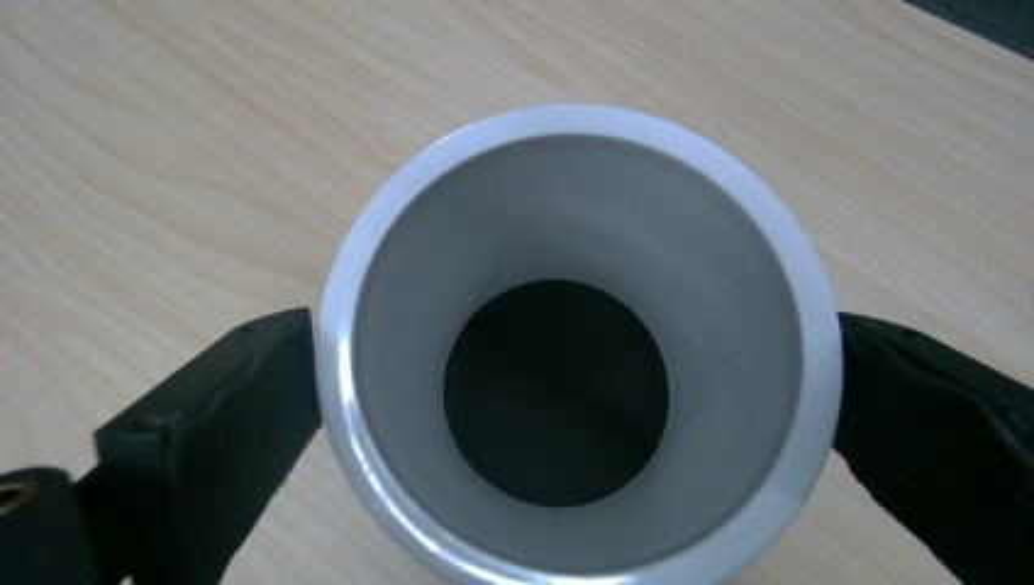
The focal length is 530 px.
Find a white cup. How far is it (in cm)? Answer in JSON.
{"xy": [584, 193], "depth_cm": 10.4}
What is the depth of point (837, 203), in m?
0.20
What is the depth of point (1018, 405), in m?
0.06
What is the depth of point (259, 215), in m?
0.20
